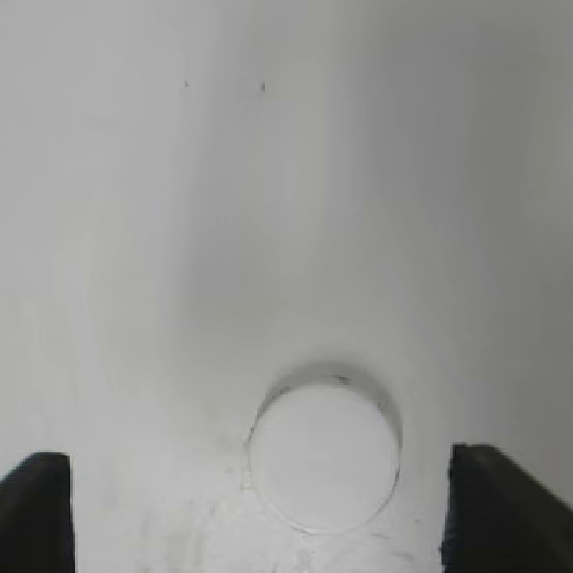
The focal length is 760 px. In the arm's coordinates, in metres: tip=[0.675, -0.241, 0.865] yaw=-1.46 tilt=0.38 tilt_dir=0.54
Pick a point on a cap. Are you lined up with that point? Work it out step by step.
Cap: at (324, 458)
Going straight down, the gripper lands at: (305, 417)
Error right in the picture ~ 0.005 m
Error up in the picture ~ -0.011 m
Picture right, in the arm's axes = (cos(yaw), sin(yaw)) = (cos(-1.46), sin(-1.46)) = (0.111, -0.994)
Picture up, in the arm's axes = (-sin(yaw), cos(yaw)) = (0.994, 0.111)
Move = error right * picture right + error up * picture up = 0.005 * (0.111, -0.994) + (-0.011) * (0.994, 0.111) = (-0.010, -0.006) m
Goal = tip + move = (0.675, -0.241) + (-0.010, -0.006) = (0.665, -0.247) m
Length of the move = sqrt((-0.010)**2 + (-0.006)**2) = 0.012 m
Lined up (within 0.02 m)? 0.012 < 0.02, so yes
